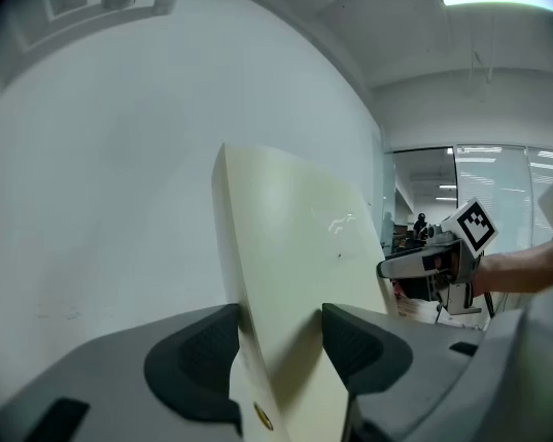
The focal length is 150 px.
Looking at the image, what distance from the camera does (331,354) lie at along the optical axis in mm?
73

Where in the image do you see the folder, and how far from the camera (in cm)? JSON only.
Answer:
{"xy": [294, 306], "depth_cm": 9.5}

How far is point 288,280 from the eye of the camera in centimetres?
10.0

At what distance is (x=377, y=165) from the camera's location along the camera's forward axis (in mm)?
1592

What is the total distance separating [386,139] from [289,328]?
2729mm

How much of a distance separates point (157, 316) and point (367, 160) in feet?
6.181

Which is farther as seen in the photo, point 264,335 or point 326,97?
point 326,97

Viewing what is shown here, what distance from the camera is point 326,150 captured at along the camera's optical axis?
0.910 meters

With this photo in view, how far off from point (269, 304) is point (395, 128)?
286.5cm

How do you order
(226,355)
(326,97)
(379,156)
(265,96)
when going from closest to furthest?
1. (226,355)
2. (265,96)
3. (326,97)
4. (379,156)

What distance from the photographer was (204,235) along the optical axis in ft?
1.620

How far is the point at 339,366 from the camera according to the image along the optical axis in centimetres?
6.3

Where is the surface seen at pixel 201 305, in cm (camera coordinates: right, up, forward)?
(-27.1, -29.8, 48.2)

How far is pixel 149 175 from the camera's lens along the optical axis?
14.85 inches

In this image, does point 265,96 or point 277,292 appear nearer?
point 277,292

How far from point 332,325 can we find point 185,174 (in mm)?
529

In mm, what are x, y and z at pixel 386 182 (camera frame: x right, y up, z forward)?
(1455, 524, 1771)

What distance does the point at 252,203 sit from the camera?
0.357ft
